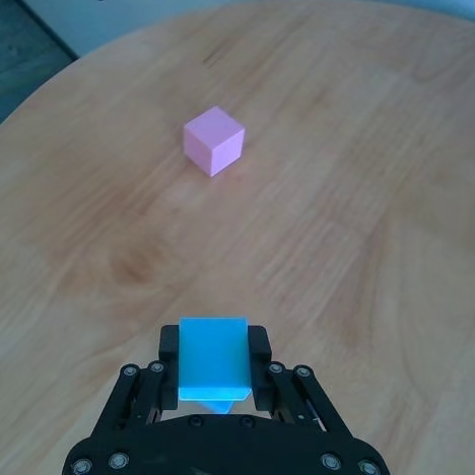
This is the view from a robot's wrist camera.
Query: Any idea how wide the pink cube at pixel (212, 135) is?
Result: Approx. 43 millimeters.
